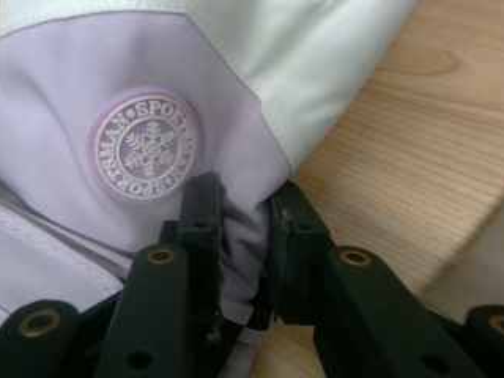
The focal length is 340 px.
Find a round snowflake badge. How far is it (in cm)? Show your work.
Location: (144, 145)
Endpoints: (103, 179), (190, 114)
Apparent size = √((190 − 103)² + (179 − 114)²) = 109 px
Physical size ≈ 2.7 cm
Depth = focal length × physical size / apparent size = 340 × 2.7 / 109 = 8.4 cm
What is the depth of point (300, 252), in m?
0.076
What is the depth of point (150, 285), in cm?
6.2
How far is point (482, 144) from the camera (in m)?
0.118
